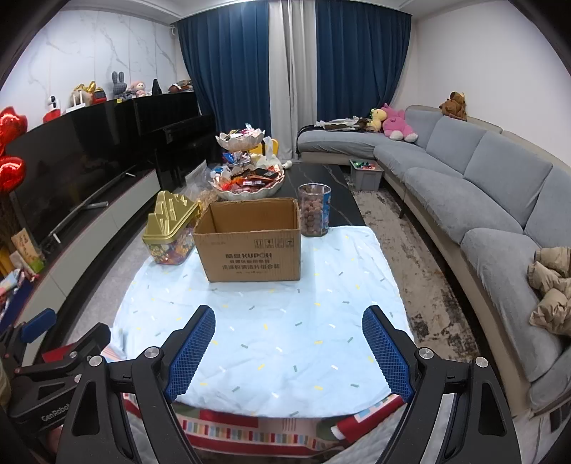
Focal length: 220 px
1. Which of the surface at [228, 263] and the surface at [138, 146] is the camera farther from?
The surface at [138, 146].
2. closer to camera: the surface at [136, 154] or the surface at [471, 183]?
The surface at [471, 183].
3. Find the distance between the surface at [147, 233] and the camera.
53.9 cm.
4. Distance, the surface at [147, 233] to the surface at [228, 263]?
28.5 cm.
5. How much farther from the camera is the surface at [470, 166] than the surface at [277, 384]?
83.3 cm.
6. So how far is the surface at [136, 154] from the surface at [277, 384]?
214.7 cm.
